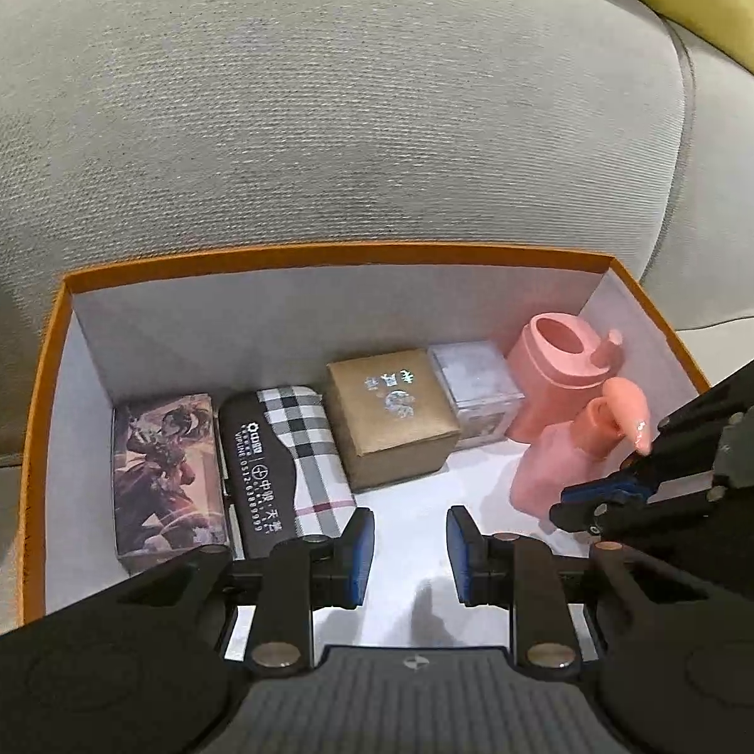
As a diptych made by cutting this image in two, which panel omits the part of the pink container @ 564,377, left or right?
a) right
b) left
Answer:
b
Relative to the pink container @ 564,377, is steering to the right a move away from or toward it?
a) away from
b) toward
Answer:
b
